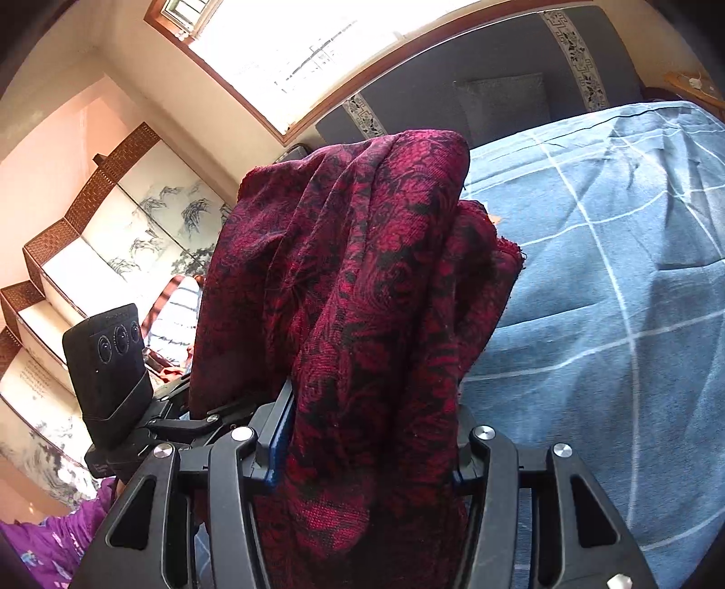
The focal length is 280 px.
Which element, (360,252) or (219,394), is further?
(219,394)

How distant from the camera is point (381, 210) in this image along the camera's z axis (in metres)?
0.097

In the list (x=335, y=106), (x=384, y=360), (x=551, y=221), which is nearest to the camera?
(x=384, y=360)

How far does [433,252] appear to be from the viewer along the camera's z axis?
89 millimetres

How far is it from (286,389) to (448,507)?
7.8 cm

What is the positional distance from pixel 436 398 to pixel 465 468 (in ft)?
0.083

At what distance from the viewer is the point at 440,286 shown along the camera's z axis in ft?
0.294

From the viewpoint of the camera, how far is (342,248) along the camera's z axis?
11.2 cm

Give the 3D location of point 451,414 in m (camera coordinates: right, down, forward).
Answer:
(0.029, 0.034, 0.081)

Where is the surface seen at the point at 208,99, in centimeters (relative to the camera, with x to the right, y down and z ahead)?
(-106.6, -145.3, 131.5)

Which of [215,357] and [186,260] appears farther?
[186,260]

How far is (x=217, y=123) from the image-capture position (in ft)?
4.884

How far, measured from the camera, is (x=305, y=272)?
0.115m

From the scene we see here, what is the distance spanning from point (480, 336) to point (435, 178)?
63mm

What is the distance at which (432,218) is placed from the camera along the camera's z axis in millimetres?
88

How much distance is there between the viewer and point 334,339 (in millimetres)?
90

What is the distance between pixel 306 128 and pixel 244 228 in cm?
162.6

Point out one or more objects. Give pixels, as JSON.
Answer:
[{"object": "folding screen", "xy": [113, 236]}]
